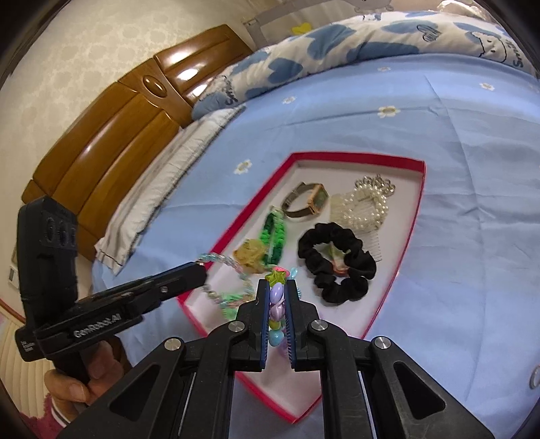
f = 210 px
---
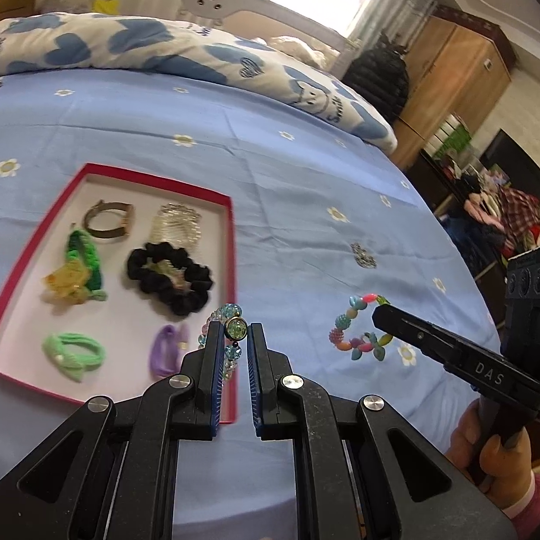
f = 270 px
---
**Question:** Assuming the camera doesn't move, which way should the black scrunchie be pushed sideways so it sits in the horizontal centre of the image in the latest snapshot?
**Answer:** right

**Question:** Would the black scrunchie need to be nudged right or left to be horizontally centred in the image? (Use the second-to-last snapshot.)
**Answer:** left

